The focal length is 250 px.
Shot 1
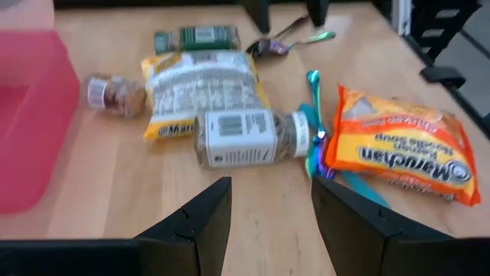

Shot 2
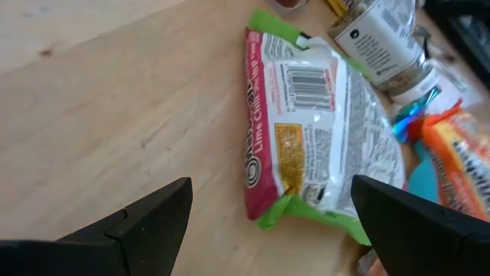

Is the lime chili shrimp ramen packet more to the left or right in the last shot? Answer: right
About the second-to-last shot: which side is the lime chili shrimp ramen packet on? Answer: right
